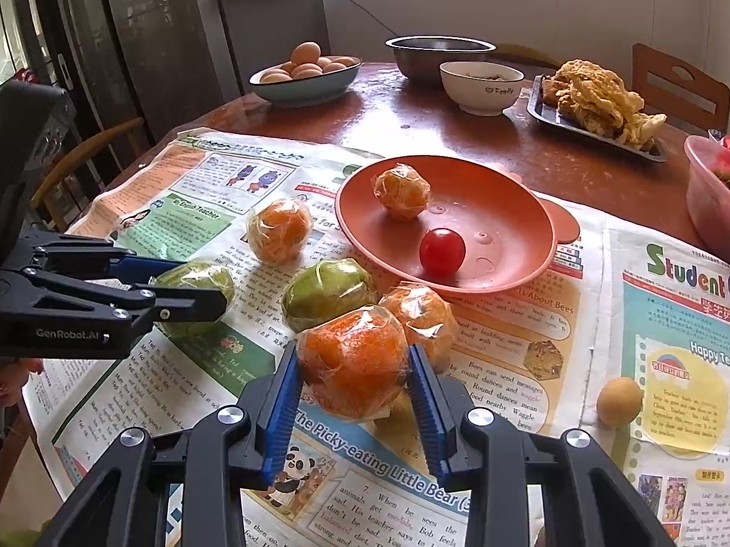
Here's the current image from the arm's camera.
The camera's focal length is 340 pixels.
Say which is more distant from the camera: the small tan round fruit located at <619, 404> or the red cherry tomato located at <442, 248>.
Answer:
The red cherry tomato.
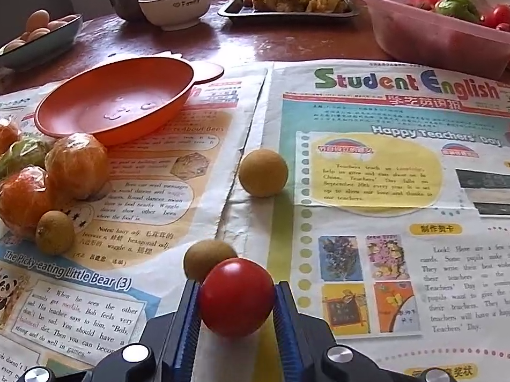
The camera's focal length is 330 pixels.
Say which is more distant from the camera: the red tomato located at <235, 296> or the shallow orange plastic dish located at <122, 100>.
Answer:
The shallow orange plastic dish.
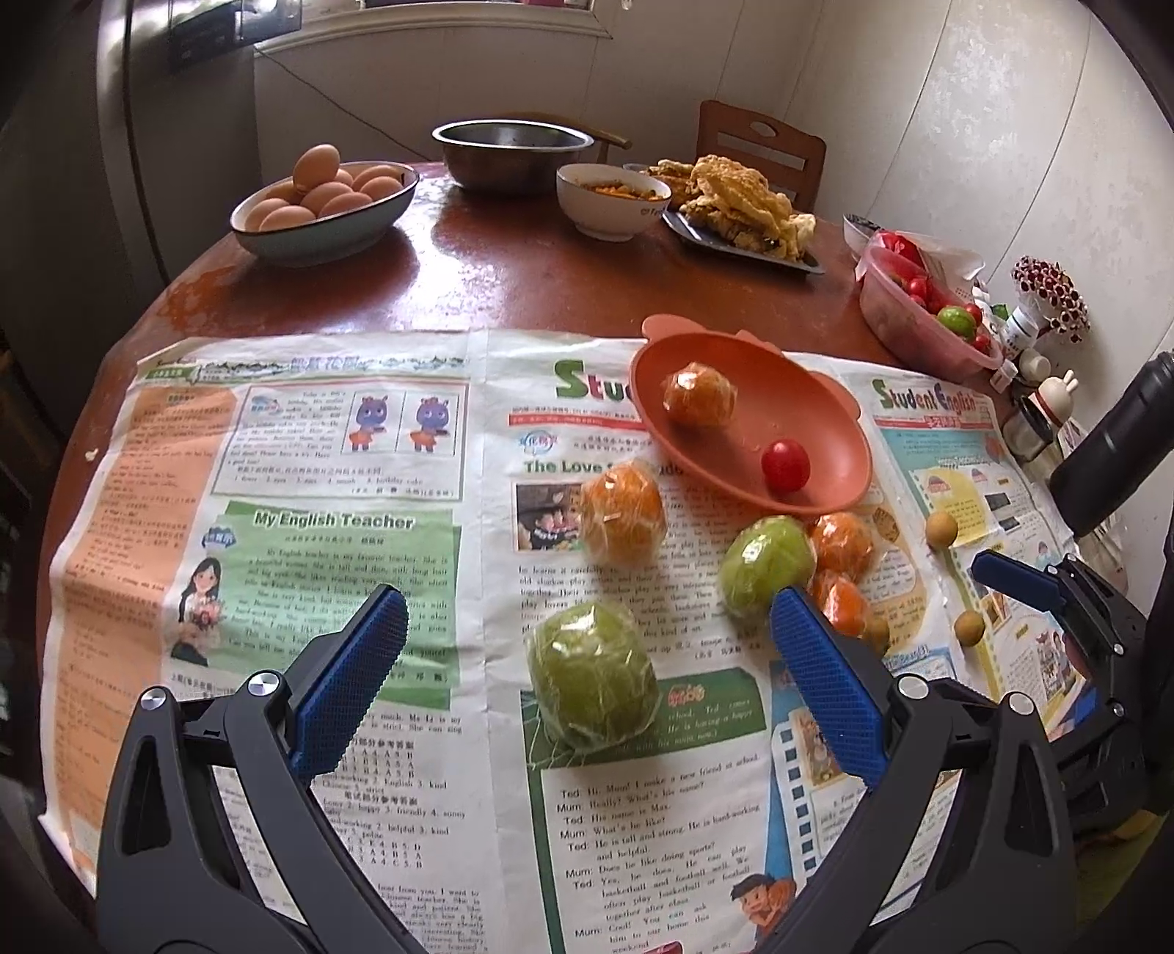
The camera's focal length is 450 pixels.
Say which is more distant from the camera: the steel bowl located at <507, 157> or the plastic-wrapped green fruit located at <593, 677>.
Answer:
The steel bowl.
